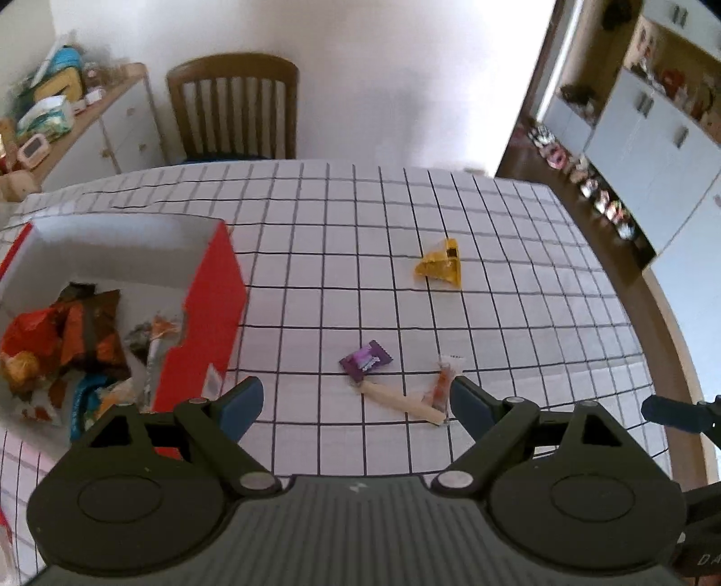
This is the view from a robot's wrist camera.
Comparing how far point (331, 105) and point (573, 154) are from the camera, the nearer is point (331, 105).
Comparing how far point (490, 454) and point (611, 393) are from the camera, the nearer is point (490, 454).
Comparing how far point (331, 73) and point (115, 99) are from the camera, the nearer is point (115, 99).
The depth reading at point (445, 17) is 0.690 meters.
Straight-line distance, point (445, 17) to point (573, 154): 1.871 meters.
